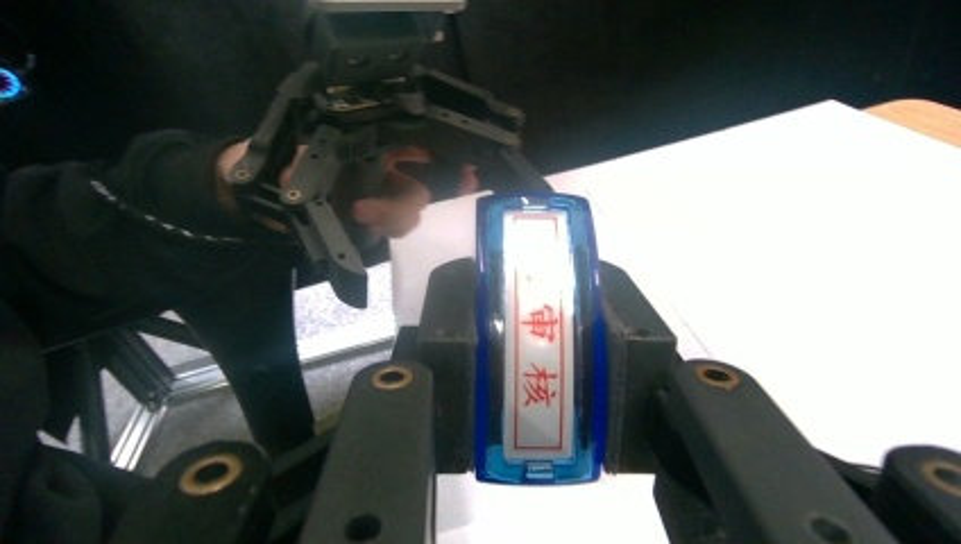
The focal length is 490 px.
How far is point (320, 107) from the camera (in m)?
0.216
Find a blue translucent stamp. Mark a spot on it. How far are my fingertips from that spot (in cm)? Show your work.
Where the fingertips would meet: at (518, 299), depth ≈ 11.2 cm
Blue translucent stamp: at (542, 354), depth ≈ 8.3 cm
Ahead = object depth - fingertip depth = 8.3 - 11.2 = -2.9 cm
Right of the fingertips ≈ 0.2 cm
Down from the fingertips ≈ 0.7 cm
Total distance = sqrt(ahead^2 + right^2 + down^2) = sqrt((-2.9)^2 + 0.2^2 + 0.7^2) = 3.0 cm
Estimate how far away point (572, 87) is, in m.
1.181
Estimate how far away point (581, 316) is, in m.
0.084
